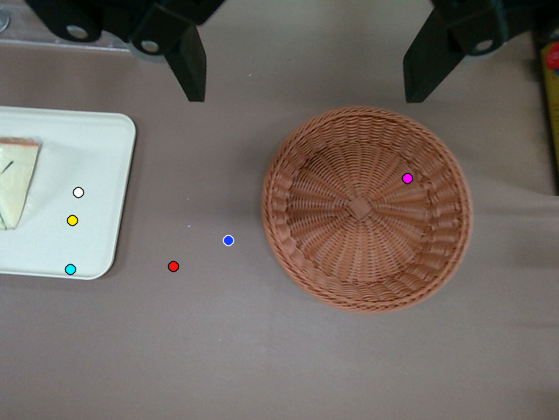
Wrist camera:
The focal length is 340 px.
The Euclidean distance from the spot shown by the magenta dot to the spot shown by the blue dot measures 29.1 cm.
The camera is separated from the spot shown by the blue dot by 51.4 cm.
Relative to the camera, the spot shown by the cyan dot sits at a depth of 50.0 cm.
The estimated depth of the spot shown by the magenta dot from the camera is 52.3 cm.
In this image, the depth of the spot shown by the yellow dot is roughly 51.7 cm.
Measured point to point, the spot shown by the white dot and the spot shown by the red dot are 19.4 cm apart.
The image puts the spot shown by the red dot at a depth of 50.5 cm.
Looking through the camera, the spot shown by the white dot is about 52.7 cm away.
